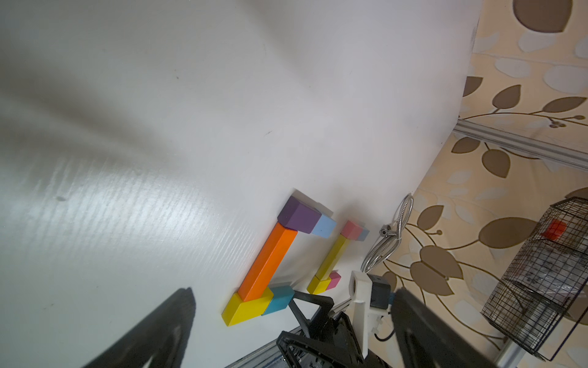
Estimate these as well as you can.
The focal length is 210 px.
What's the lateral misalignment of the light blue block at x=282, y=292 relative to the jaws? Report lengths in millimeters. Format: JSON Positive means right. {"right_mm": -16}
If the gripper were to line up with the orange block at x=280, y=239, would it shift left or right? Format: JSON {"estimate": "left"}
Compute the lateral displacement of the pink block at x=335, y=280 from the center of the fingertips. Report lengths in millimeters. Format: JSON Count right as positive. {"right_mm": 93}
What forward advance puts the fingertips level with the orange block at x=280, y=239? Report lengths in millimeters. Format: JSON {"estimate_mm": 112}
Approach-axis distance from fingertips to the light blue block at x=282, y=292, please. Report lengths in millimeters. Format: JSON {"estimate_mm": 137}
